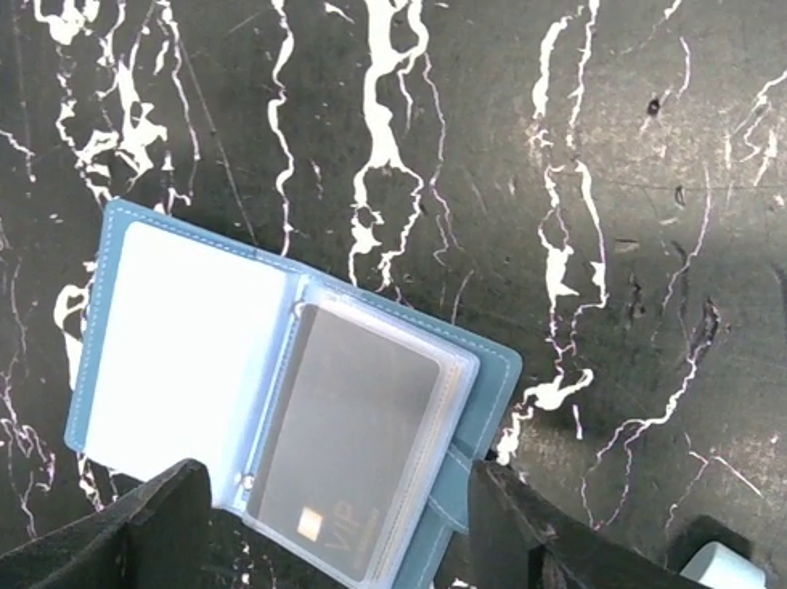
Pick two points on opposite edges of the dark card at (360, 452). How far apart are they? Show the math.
Actual span ≈ 5.3 cm
Endpoints: (271, 420), (409, 470)
Apparent span = sqrt((409 - 271)^2 + (470 - 420)^2) = 147 px
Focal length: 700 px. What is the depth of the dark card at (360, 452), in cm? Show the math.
Depth = focal length * actual span / apparent span = 700 * 5.3 / 147 = 25.2 cm
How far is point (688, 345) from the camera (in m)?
0.207
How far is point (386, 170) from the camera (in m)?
0.229
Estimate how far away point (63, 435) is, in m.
0.306
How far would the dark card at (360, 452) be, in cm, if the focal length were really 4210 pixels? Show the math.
Depth = focal length * actual span / apparent span = 4210 * 5.3 / 147 = 151.8 cm
